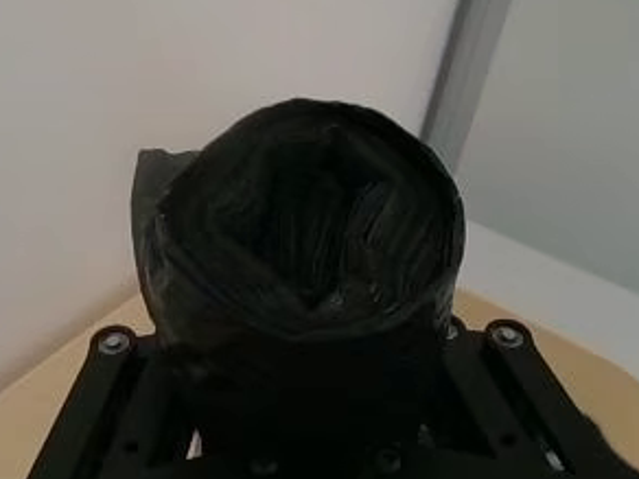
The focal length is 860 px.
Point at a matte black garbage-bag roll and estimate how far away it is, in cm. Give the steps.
Pixel: (300, 243)
Endpoints: (283, 104), (325, 449)
Size in pixels = √((325 - 283)² + (449 - 104)²) = 348 px
Real size ≈ 5.5 cm
Depth = focal length · real size / size in pixels = 860 · 5.5 / 348 = 13.6 cm
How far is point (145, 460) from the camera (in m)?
0.139
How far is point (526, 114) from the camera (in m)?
0.695
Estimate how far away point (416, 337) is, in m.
0.129
